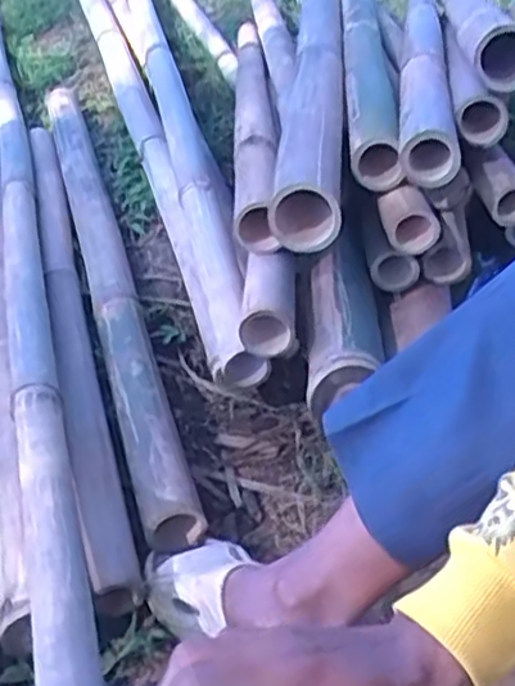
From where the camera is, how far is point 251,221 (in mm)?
803

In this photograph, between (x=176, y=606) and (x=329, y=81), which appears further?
(x=329, y=81)

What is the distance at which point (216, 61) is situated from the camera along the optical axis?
5.102ft

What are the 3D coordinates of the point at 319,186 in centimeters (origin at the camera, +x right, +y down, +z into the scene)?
(5.6, -14.3, 71.8)

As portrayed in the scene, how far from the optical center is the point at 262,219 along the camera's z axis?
81.0 cm

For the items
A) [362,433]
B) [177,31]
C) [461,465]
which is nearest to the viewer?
[461,465]

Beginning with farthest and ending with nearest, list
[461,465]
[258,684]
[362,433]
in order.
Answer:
[362,433]
[461,465]
[258,684]

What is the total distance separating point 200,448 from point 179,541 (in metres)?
0.169

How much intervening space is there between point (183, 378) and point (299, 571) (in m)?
0.435

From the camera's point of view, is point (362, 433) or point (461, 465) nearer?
point (461, 465)

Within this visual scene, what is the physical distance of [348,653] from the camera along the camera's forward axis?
36.1 cm

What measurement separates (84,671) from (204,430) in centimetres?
43.7

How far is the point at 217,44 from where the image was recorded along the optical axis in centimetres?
160.8

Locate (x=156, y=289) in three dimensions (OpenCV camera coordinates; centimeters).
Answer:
(-15.2, -7.9, 116.7)

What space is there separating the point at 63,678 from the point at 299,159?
1.632 ft

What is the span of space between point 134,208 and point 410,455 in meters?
0.792

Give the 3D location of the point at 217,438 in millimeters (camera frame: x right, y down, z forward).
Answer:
(-50, 121, 978)

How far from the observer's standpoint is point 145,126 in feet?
4.542

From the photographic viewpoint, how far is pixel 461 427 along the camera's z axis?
2.017 ft

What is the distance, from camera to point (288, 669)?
348 mm

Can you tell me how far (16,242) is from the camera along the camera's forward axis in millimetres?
1143

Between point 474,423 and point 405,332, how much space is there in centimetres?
24.3

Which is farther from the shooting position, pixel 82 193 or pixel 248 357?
pixel 82 193
